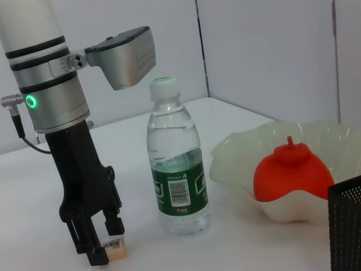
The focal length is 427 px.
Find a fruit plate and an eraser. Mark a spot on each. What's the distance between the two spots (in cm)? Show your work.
Fruit plate: at (241, 151), depth ≈ 58.4 cm
Eraser: at (115, 248), depth ≈ 46.6 cm
Offset across the image ≈ 18.5 cm
Depth offset = 58.4 − 46.6 = 11.8 cm
Total distance = √(offset across the image² + depth offset²) = √(18.5² + 11.8²) = 21.9 cm
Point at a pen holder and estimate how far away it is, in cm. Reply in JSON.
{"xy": [354, 229], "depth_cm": 30.9}
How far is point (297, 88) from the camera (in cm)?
71.1
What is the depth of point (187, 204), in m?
0.47
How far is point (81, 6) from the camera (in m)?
0.87
